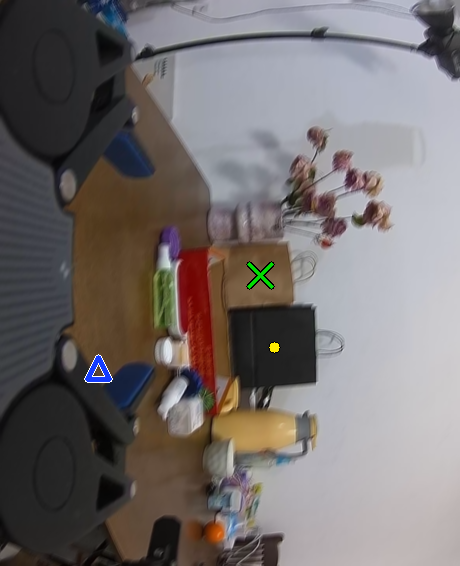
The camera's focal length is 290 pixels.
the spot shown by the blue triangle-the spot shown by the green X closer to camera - The spot shown by the blue triangle
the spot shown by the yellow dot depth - 88.3 centimeters
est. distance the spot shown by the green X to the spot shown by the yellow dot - 23.3 centimeters
